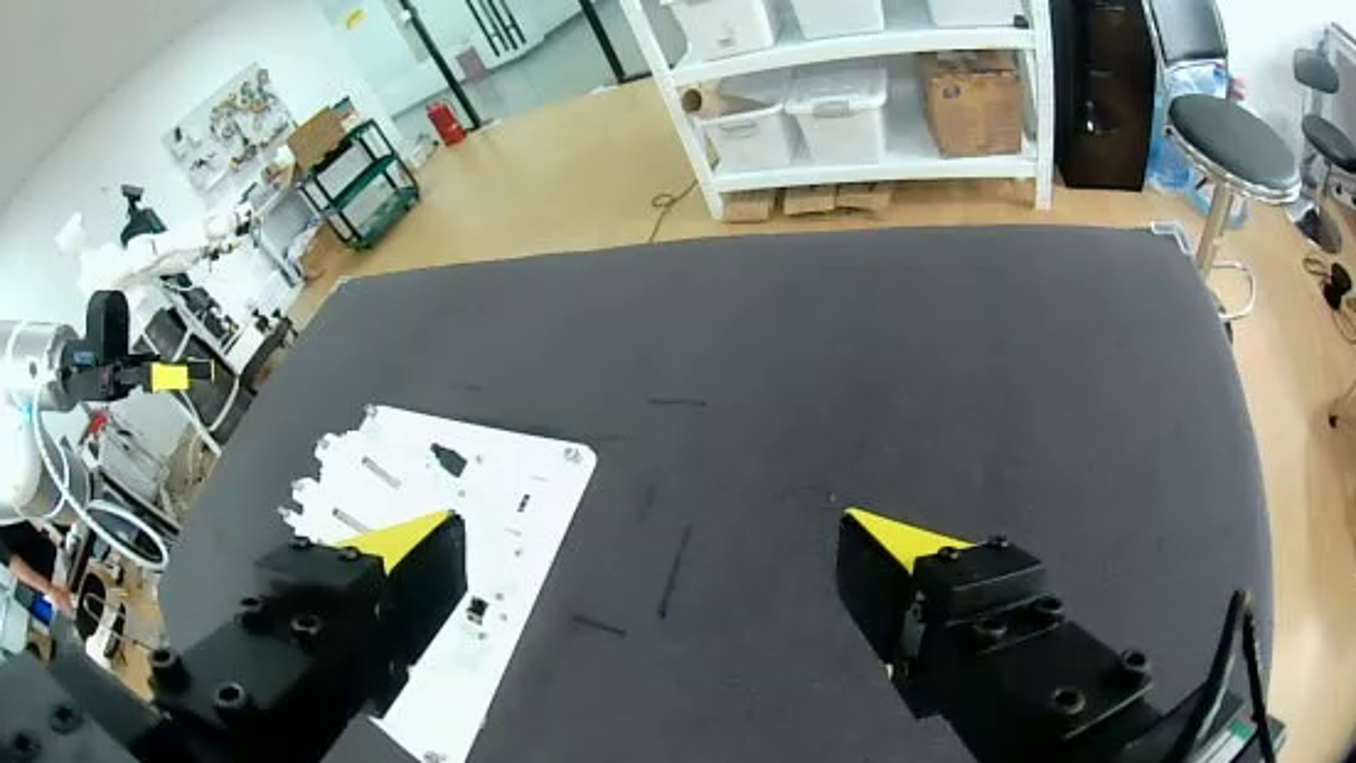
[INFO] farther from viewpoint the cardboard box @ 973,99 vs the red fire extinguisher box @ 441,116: The red fire extinguisher box.
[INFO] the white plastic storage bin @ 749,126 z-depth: 55.5 inches.
